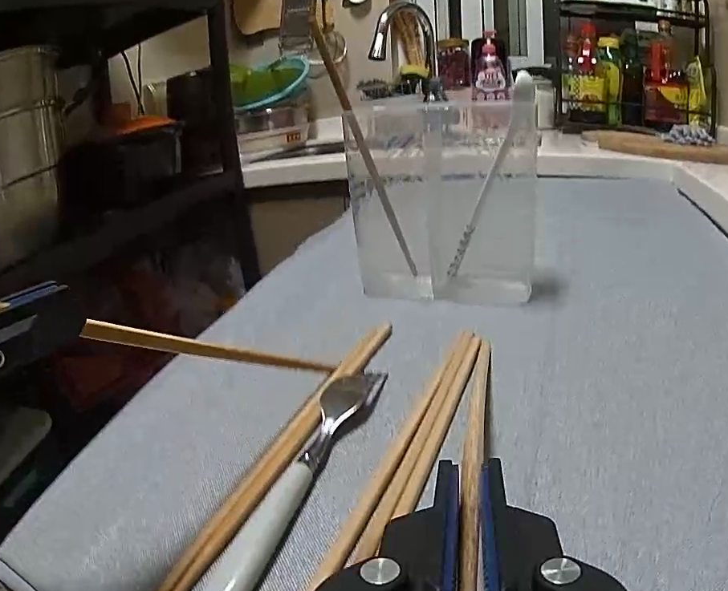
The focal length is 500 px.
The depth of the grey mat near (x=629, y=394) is 24.2 cm.
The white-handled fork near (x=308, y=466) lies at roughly 22.2 cm from the camera.
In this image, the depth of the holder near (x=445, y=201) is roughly 36.7 cm.
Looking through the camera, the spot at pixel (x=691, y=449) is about 19.2 cm away.
